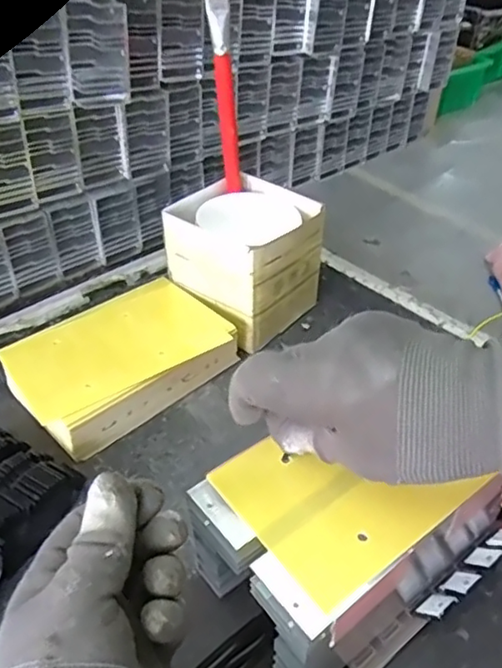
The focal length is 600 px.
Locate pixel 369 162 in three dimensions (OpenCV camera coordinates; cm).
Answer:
(18.5, -26.8, 92.3)

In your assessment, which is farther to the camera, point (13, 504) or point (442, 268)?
point (442, 268)

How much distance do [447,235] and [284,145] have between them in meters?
0.24

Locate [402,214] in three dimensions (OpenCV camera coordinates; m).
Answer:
(0.202, -0.159, 0.791)

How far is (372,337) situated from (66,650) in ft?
0.60

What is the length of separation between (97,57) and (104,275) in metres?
0.22

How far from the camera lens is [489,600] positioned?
0.37 m

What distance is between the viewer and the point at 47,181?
0.59m

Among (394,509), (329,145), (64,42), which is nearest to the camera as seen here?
(394,509)

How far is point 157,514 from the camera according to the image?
0.965 ft

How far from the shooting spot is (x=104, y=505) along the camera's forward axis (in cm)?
27.5

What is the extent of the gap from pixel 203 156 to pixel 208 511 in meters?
0.48

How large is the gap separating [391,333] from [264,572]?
0.13 m

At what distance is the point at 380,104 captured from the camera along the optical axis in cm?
87.6

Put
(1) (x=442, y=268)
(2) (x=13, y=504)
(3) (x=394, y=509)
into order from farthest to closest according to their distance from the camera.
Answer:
(1) (x=442, y=268)
(2) (x=13, y=504)
(3) (x=394, y=509)

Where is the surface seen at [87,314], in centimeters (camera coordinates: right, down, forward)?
(-14.4, -1.7, 53.1)

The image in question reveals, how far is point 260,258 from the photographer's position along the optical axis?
496 mm

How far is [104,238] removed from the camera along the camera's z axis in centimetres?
65.5

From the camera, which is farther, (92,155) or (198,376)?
(92,155)

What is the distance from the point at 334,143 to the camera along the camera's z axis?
0.84 metres

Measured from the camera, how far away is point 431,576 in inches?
14.44

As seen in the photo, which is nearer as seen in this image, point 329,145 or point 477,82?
point 329,145

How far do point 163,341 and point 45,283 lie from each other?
0.21m
